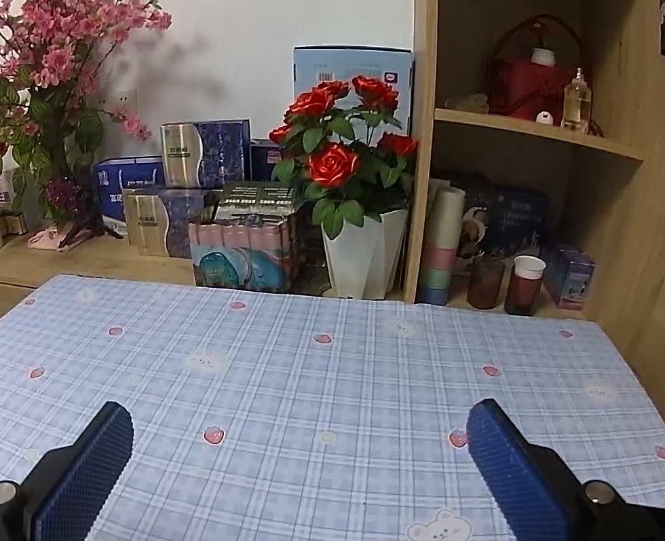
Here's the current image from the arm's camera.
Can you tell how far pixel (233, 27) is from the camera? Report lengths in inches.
Close to 37.0 in.
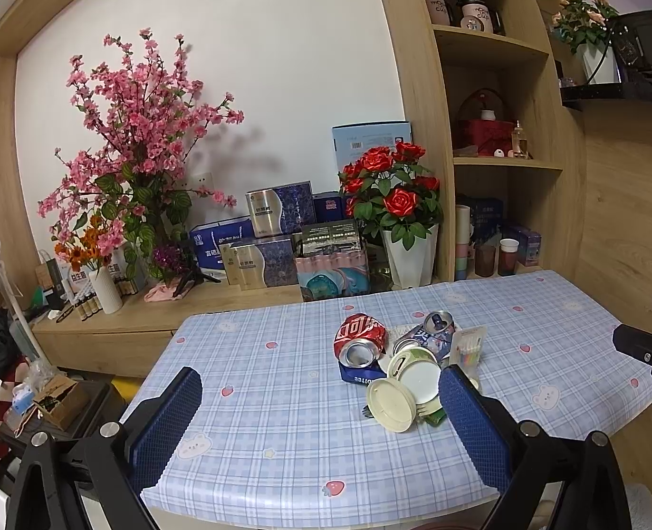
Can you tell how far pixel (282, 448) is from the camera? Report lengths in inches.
Close to 15.0 in.
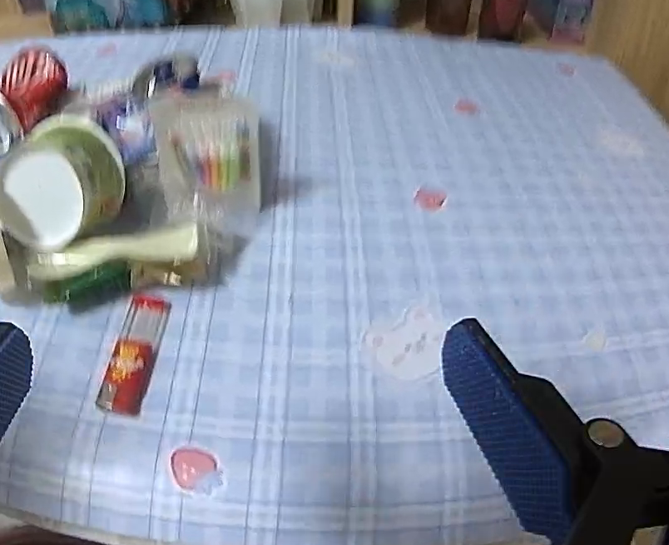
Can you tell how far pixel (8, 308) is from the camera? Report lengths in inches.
Close to 12.0 in.
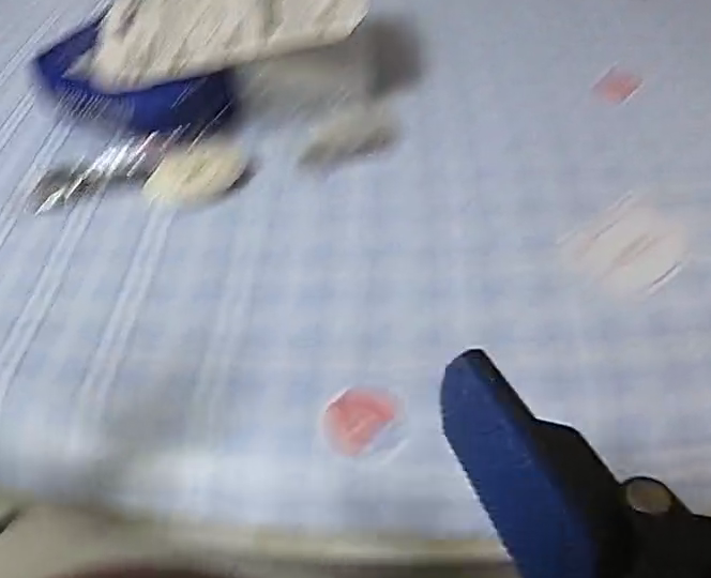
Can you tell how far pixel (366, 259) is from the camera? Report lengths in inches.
Close to 12.3 in.
